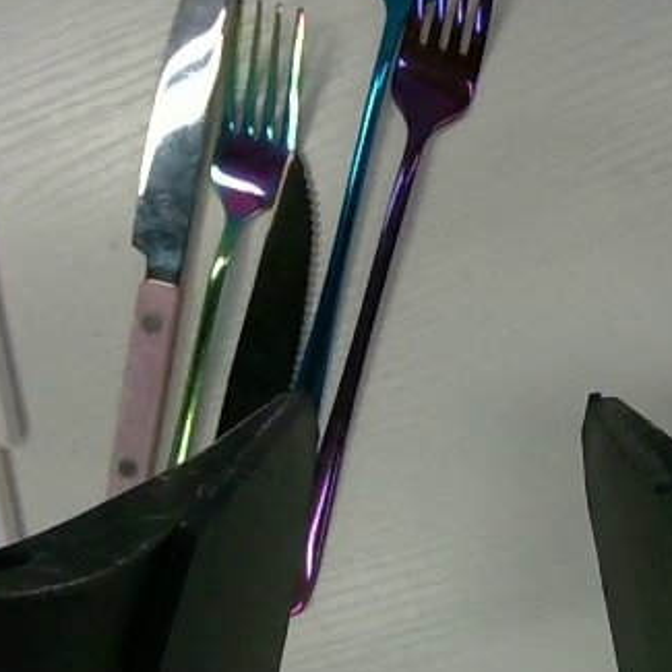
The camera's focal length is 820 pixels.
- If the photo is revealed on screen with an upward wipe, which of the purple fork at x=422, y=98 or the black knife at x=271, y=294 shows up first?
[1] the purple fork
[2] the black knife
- 2
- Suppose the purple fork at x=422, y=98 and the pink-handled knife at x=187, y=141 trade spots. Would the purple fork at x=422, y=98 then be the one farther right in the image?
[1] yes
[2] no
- 2
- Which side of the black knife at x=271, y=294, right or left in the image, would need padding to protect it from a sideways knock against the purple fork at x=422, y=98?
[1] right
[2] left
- 1
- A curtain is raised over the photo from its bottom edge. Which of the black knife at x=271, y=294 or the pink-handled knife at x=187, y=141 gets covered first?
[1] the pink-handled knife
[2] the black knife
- 2
